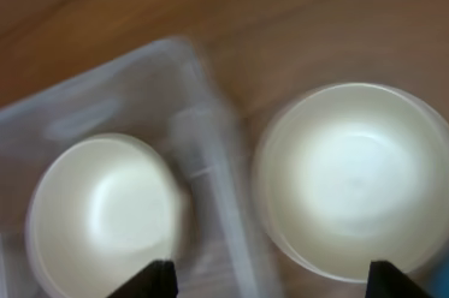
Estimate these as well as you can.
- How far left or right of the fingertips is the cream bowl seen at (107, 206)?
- 17.3 centimeters left
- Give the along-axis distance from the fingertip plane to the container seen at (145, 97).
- ~31.2 centimeters
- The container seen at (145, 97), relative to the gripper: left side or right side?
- left
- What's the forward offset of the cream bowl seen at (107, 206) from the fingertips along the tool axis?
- ~28.5 centimeters
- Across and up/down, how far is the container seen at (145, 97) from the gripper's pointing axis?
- 12.5 centimeters left, 5.6 centimeters down
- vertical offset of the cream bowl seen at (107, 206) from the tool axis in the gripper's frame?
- 17.1 centimeters down
